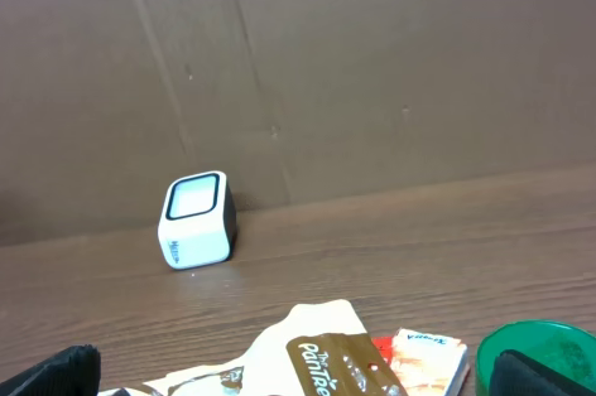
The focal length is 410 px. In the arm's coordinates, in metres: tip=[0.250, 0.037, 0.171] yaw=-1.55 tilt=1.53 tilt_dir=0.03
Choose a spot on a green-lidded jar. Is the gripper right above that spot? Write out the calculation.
Green-lidded jar: at (551, 341)
Going straight down, the gripper lands: below the image
Error right in the image ≈ 0.106 m
Error up in the image ≈ 0.084 m
Image right, in the arm's axes = (cos(yaw), sin(yaw)) = (cos(-1.55), sin(-1.55)) = (0.021, -1.000)
Image up, in the arm's axes = (-sin(yaw), cos(yaw)) = (1.000, 0.021)
Move = error right × image right + error up × image up = 0.106 × (0.021, -1.000) + 0.084 × (1.000, 0.021) = (0.086, -0.104) m
Target = tip + move = (0.250, 0.037) + (0.086, -0.104) = (0.336, -0.067) m
Length of the move = √(0.086² + (-0.104)²) = 0.135 m
Lined up (within 0.02 m)? 0.135 ≥ 0.02, so no
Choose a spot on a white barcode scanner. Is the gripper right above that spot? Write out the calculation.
White barcode scanner: at (197, 218)
Going straight down, the gripper lands: below the image
Error right in the image ≈ -0.159 m
Error up in the image ≈ 0.389 m
Image right, in the arm's axes = (cos(yaw), sin(yaw)) = (cos(-1.55), sin(-1.55)) = (0.021, -1.000)
Image up, in the arm's axes = (-sin(yaw), cos(yaw)) = (1.000, 0.021)
Move = error right × image right + error up × image up = -0.159 × (0.021, -1.000) + 0.389 × (1.000, 0.021) = (0.386, 0.167) m
Target = tip + move = (0.250, 0.037) + (0.386, 0.167) = (0.636, 0.204) m
Length of the move = √(0.386² + 0.167²) = 0.421 m
Lined up (within 0.02 m)? 0.421 ≥ 0.02, so no
